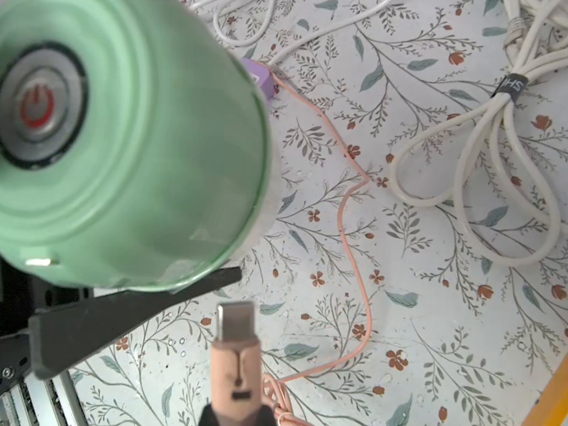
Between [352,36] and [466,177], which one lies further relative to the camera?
[352,36]

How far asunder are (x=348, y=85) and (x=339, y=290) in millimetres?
225

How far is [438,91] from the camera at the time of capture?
425 millimetres

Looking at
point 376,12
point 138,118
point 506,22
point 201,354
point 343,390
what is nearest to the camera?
point 138,118

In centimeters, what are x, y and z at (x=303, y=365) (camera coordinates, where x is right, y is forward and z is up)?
(1.6, 34.4, -13.1)

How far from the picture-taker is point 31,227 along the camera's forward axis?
79 millimetres

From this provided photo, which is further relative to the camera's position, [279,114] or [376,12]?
[376,12]

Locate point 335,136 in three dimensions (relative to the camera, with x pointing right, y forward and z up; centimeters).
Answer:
(5.4, 42.6, 8.0)

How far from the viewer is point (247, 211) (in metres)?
0.115

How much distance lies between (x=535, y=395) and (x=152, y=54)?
0.363m

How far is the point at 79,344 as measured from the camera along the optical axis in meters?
0.121

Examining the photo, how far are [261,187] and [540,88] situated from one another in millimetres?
404

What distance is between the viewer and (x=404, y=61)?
447 mm

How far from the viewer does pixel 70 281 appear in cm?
8.9

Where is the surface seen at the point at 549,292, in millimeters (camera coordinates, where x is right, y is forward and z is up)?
(218, 339, -62)

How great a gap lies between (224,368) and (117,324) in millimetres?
74

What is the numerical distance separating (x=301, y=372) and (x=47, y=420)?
0.273 metres

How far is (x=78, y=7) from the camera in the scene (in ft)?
0.258

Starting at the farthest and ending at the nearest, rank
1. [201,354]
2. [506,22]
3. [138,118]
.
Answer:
[506,22]
[201,354]
[138,118]

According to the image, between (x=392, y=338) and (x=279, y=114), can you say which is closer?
(x=392, y=338)

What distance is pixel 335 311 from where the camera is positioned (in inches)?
14.06

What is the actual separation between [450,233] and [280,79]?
257 millimetres

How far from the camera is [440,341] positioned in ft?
1.102
